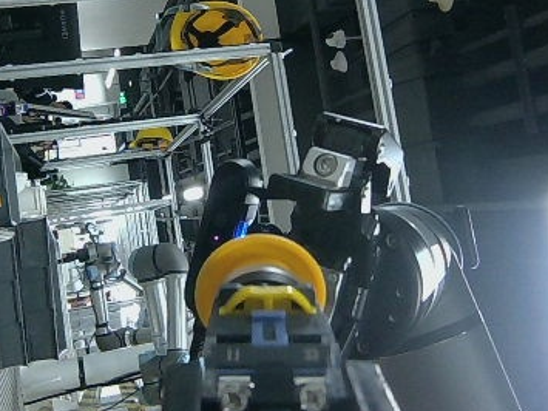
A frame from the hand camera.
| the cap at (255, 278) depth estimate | 0.189 m |
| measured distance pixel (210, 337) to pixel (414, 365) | 0.316 m |
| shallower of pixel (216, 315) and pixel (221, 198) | pixel (216, 315) |
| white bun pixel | not in the image |
